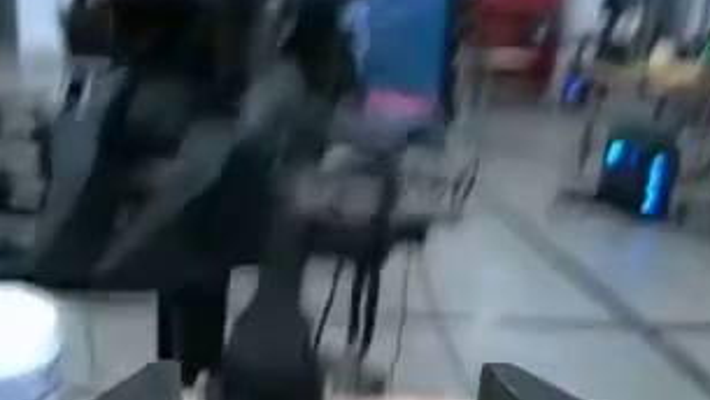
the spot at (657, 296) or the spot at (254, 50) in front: The spot at (254, 50)
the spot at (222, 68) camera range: 0.310 m
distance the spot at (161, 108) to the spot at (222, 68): 0.030 m
